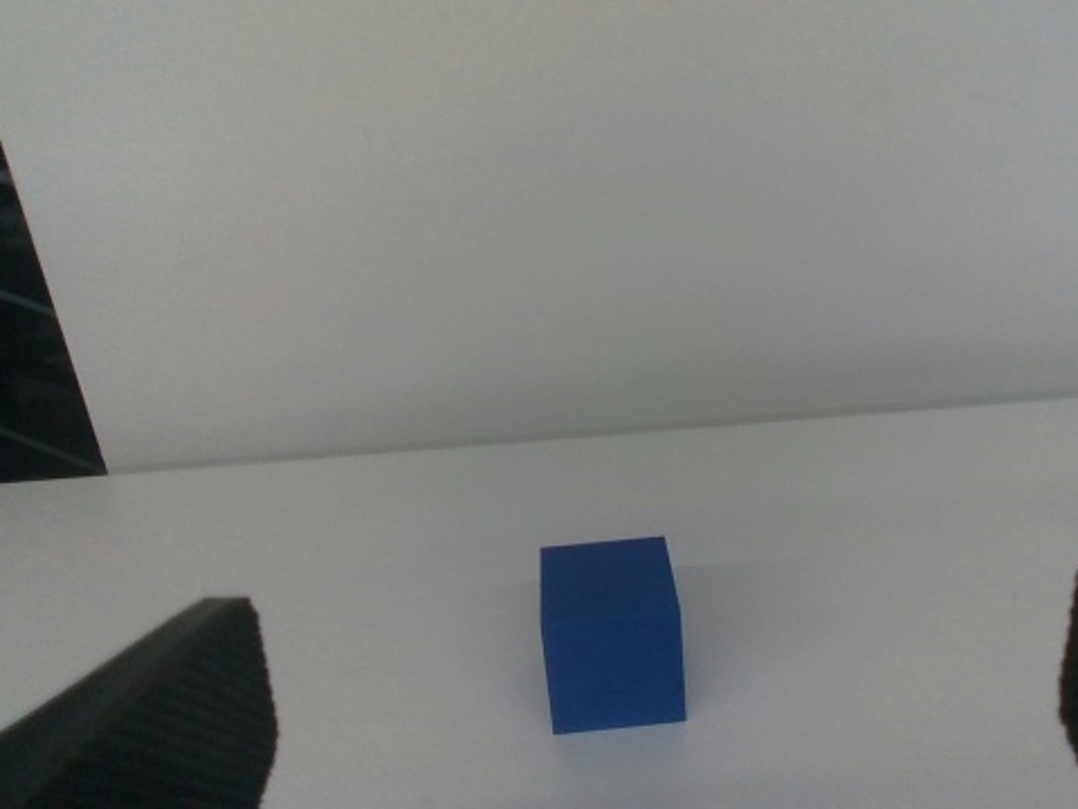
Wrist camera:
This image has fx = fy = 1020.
the blue cube located at (x=614, y=634) length: 7 centimetres
gripper opening for the blue cube located at (x=614, y=634): 5 centimetres
